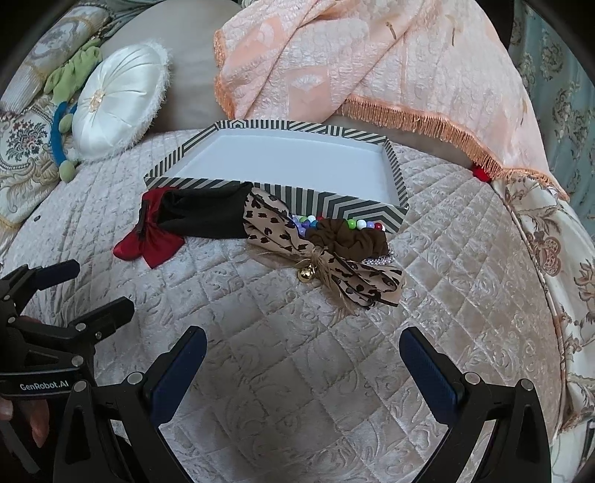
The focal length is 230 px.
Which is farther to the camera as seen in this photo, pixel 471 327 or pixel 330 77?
pixel 330 77

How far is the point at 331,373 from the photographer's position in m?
0.14

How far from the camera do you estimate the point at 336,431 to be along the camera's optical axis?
0.12 m

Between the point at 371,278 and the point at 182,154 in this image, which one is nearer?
the point at 371,278

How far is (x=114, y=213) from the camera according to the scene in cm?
24.9

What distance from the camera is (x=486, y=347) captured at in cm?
14.7

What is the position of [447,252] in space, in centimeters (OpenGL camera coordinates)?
(16.9, 1.3, -22.2)

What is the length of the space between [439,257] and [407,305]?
0.08 meters

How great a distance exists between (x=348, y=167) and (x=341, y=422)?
1.047 feet

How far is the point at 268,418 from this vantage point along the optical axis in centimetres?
12.0

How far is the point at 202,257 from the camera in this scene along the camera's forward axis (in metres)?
0.20

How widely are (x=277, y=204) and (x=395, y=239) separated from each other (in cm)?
13.4

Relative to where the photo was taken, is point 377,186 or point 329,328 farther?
point 377,186

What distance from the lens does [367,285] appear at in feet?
0.52

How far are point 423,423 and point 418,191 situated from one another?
11.90 inches

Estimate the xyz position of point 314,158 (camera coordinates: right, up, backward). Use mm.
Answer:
(23, 166, -333)

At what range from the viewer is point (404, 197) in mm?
225

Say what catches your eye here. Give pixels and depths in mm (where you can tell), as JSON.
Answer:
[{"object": "small gold bell", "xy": [305, 274], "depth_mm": 184}, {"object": "peach fringed blanket", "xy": [372, 63]}, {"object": "brown scrunchie", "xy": [350, 238], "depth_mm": 182}]
